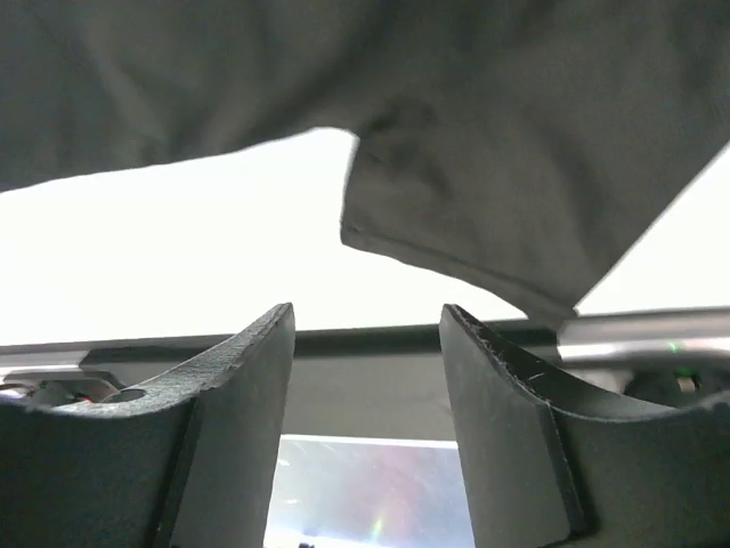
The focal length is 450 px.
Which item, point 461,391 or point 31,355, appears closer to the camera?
point 461,391

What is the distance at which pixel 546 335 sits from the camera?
281 mm

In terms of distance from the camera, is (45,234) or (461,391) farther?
(45,234)

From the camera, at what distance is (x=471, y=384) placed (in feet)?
0.348

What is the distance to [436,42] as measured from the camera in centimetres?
17.4

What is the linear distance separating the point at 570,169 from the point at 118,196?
280 mm

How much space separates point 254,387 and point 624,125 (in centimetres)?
18.3

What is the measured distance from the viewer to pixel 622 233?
0.216 metres

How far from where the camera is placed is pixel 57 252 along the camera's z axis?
0.347 m

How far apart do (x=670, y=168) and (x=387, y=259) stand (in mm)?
152

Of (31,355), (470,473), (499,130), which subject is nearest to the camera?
(470,473)

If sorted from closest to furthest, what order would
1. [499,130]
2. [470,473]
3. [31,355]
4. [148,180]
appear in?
[470,473] → [499,130] → [148,180] → [31,355]

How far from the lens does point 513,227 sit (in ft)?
0.748

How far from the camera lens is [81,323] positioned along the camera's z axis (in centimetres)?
41.3

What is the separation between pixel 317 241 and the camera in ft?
0.879

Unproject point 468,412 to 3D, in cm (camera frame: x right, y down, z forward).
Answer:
(2.5, 3.4, 11.0)

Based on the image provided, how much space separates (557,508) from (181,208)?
275 mm

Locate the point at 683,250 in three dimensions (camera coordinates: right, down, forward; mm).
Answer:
(163, -17, 218)

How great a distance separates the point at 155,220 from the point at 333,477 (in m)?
0.351

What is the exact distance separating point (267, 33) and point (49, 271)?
316 millimetres

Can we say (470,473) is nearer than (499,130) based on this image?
Yes

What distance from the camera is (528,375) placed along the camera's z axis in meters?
0.085

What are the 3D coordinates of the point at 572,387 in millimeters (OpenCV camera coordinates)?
(37, 19, 77)
